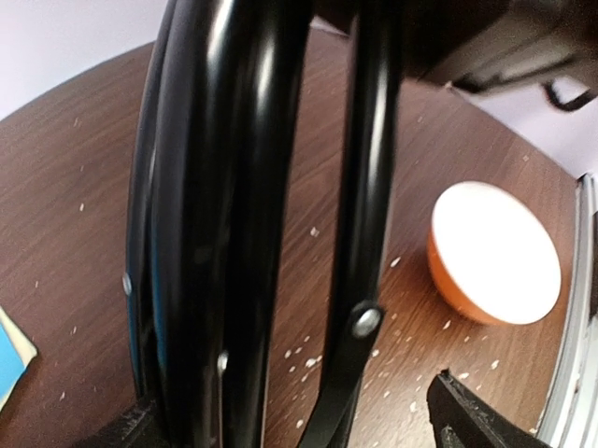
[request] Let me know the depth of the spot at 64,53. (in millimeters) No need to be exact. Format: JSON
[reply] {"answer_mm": 321}
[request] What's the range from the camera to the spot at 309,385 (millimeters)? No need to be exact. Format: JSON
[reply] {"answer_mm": 179}
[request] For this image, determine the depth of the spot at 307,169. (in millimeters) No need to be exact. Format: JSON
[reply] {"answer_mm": 283}
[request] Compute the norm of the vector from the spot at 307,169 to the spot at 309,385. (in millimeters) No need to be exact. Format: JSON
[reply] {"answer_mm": 184}
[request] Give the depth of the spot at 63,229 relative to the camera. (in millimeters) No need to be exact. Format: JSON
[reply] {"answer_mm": 210}
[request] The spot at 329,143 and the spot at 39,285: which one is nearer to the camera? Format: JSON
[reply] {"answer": "spot at 39,285"}
